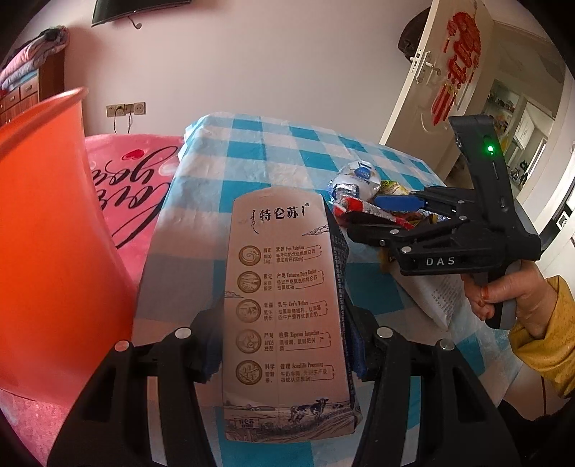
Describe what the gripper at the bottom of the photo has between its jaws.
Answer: It has an upright packet printed with rows of small text and round emblems between its jaws.
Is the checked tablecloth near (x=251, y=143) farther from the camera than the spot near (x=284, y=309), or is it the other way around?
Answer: The checked tablecloth, I'd say.
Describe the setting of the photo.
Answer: It is an indoor room with a cloth-covered table, a pale wall and an open door.
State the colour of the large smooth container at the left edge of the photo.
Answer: The large container is orange-red.
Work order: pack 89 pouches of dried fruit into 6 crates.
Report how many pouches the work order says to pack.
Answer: 89 pouches
